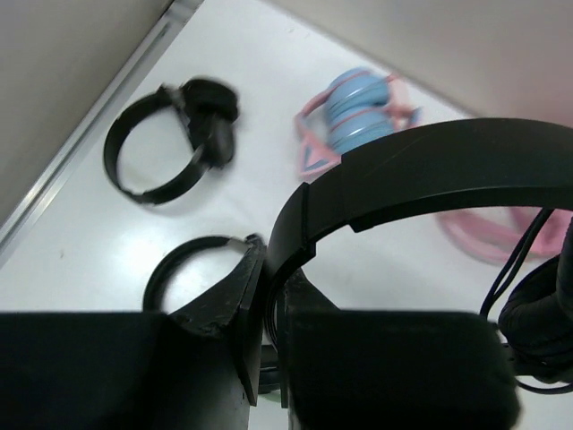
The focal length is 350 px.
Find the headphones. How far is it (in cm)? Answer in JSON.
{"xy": [203, 103], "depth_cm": 41.1}
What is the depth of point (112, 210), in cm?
43.2
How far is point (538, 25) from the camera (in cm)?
37.6
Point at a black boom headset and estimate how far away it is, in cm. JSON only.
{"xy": [470, 163], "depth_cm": 7.2}
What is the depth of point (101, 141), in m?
0.45
